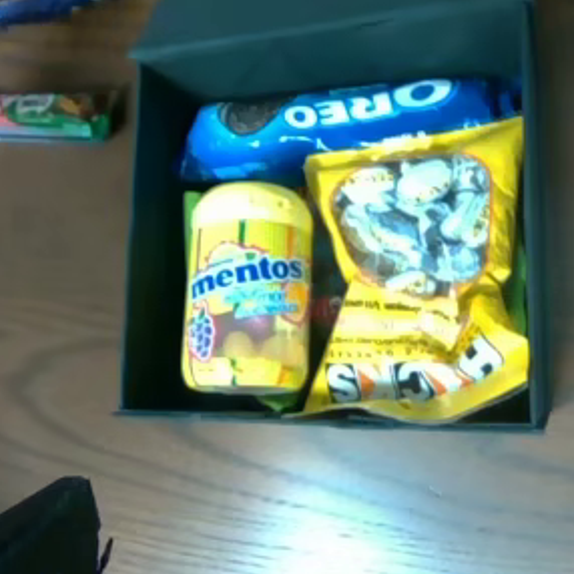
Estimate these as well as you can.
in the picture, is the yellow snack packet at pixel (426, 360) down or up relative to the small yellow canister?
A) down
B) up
A) down
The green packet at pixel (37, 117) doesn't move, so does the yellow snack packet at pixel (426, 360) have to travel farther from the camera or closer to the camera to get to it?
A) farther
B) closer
A) farther
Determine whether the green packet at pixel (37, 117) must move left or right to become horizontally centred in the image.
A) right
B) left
A) right
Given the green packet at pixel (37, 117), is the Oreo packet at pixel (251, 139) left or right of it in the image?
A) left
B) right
B) right
